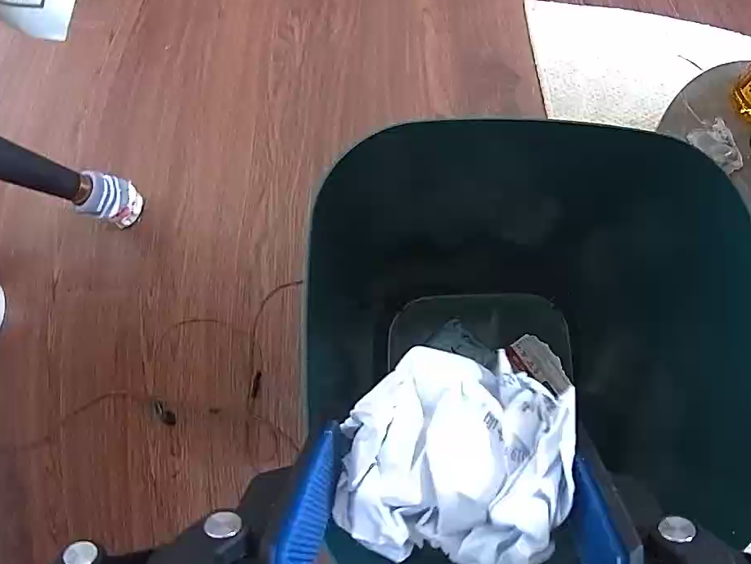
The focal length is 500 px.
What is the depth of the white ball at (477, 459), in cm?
10.9
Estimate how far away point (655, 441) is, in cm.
32.9
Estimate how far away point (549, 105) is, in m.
0.554
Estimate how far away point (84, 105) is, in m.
0.530
